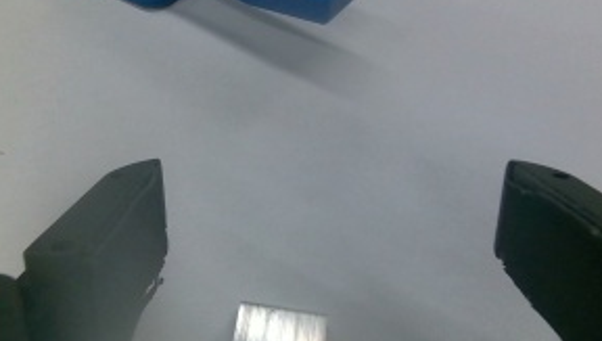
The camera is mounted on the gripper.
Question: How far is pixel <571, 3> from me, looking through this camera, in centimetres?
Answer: 22.8 cm

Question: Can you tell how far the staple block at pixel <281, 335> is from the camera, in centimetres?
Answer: 12.3 cm

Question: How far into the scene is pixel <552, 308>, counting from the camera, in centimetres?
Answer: 7.5 cm

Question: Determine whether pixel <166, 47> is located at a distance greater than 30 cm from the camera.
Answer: no

